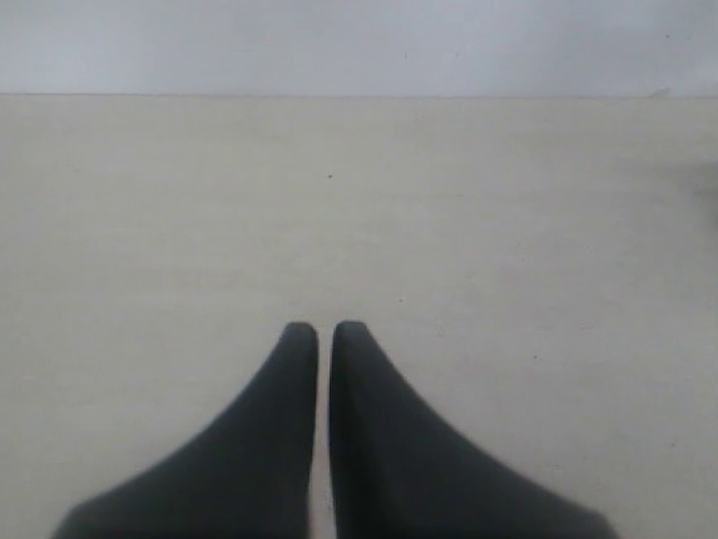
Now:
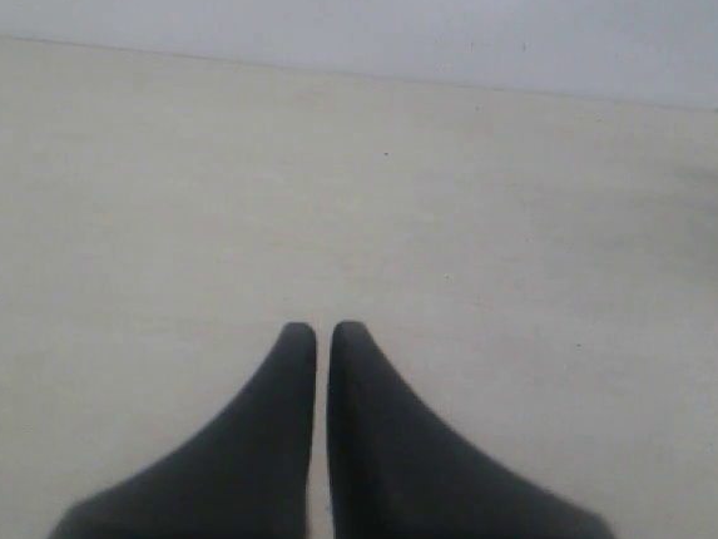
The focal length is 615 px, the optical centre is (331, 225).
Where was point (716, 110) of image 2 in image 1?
[647, 100]
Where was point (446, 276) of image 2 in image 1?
[399, 301]
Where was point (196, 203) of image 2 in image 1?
[136, 253]
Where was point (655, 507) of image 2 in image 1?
[625, 522]
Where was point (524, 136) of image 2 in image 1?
[465, 145]
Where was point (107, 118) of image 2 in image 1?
[37, 170]
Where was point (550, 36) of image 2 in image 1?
[480, 43]
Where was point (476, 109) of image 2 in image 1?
[416, 122]
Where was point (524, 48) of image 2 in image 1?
[456, 57]
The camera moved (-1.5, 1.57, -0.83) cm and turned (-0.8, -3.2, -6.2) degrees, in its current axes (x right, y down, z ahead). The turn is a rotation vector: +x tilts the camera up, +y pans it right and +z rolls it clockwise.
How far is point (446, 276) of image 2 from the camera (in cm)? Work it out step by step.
Match in image 1: (399, 301)
Lens distortion: small
With the camera's turn undone = (399, 301) rotated by (0.8, 3.2, 6.2) degrees = (426, 302)
Parallax in y = 302 − 276 = 26 px
Pixels from centre = 302 − 225 = 77 px
Depth = (focal length × move down − pixels from centre × move ahead) ÷ parallax = (615 × 1.57 − 77 × (-0.83)) ÷ 26 = (965.55 − (-63.91)) ÷ 26 = 1029.46 ÷ 26 = 39.6 cm
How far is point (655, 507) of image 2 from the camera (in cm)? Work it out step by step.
Match in image 1: (625, 522)
Lens distortion: small
With the camera's turn undone = (625, 522) rotated by (0.8, 3.2, 6.2) degrees = (632, 552)
Parallax in y = 552 − 507 = 45 px
Pixels from centre = 552 − 225 = 327 px
Depth = (focal length × move down − pixels from centre × move ahead) ÷ parallax = (615 × 1.57 − 327 × (-0.83)) ÷ 45 = (965.55 − (-271.41)) ÷ 45 = 1236.96 ÷ 45 = 27.5 cm
